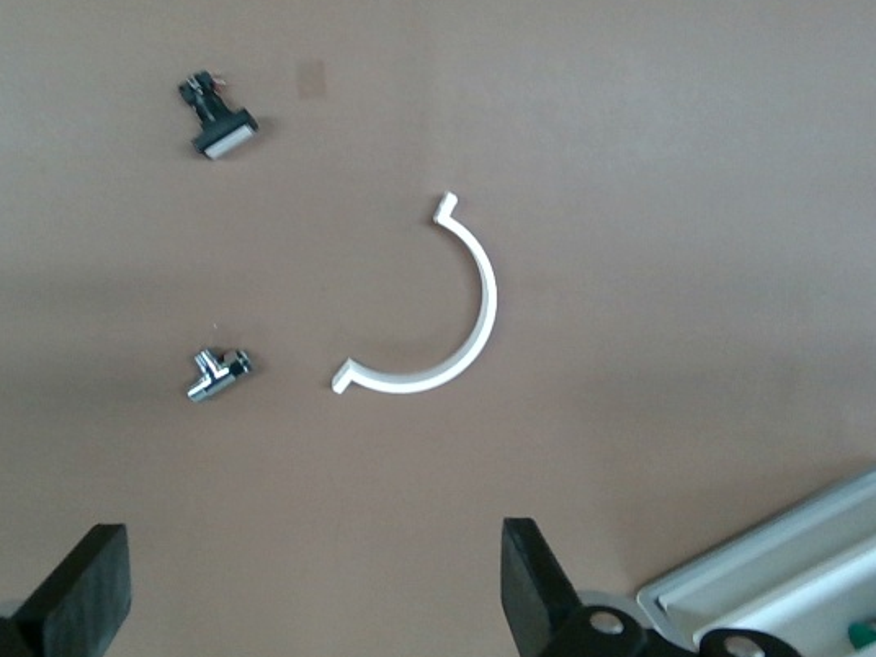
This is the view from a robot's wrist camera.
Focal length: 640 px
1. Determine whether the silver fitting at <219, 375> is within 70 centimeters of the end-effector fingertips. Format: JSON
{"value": true}
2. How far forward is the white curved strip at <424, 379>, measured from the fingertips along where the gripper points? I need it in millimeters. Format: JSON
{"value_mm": 382}
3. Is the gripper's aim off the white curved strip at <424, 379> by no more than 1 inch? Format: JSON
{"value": false}
